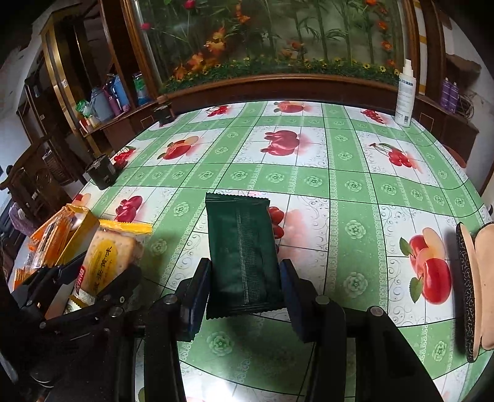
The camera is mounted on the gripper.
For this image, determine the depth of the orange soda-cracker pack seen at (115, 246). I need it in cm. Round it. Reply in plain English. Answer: Estimated at 15 centimetres.
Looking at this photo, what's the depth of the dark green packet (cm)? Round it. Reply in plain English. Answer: 11 centimetres, roughly.
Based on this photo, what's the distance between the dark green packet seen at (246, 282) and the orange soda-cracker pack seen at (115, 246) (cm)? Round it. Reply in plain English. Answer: roughly 13 centimetres
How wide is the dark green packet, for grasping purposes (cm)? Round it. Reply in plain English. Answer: Around 4 centimetres across.
